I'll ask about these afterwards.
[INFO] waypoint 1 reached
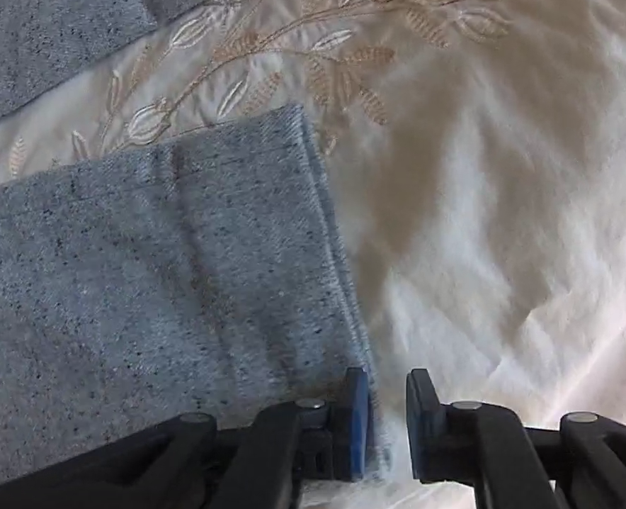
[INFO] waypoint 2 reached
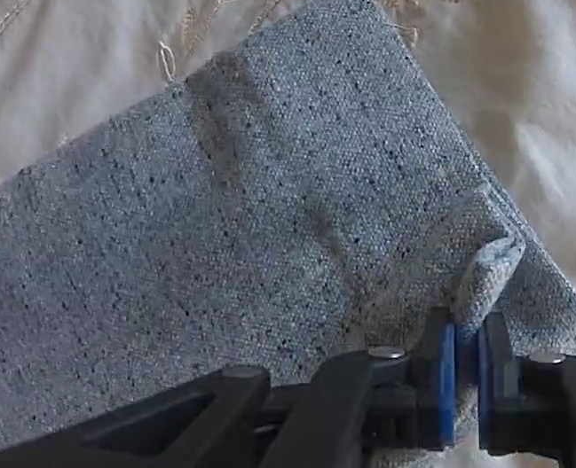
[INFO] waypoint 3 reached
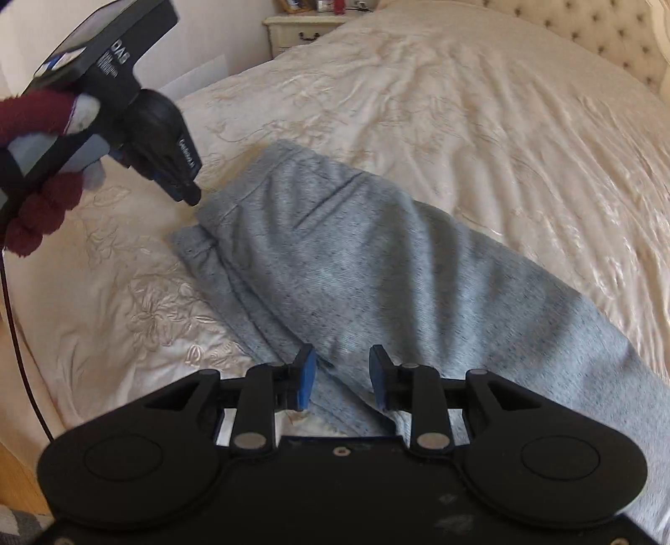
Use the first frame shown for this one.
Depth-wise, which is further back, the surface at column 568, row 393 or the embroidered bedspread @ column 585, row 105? the surface at column 568, row 393
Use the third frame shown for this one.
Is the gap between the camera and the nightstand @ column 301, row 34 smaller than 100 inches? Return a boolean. true
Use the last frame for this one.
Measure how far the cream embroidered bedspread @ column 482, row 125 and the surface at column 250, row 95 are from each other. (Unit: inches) 14.3 inches
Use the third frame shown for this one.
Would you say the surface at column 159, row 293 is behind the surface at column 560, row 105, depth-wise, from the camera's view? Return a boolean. false
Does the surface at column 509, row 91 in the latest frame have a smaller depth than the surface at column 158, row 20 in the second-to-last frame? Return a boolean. false
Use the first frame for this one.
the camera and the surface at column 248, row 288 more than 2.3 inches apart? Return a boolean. true
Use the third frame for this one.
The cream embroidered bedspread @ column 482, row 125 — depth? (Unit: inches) 15.4 inches
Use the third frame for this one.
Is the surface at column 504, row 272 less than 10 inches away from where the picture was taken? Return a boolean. true
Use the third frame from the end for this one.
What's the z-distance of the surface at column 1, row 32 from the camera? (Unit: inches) 7.1 inches
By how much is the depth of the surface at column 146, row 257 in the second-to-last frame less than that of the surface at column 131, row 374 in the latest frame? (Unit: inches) 1.0 inches
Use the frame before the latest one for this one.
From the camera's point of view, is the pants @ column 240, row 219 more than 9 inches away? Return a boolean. false
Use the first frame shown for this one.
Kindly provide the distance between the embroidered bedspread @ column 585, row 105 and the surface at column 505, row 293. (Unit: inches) 2.4 inches
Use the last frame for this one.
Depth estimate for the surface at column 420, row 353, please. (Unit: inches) 7.6 inches
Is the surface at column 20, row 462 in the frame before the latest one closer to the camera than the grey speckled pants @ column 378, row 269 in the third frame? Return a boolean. true
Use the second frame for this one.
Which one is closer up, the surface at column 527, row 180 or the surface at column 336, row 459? the surface at column 336, row 459
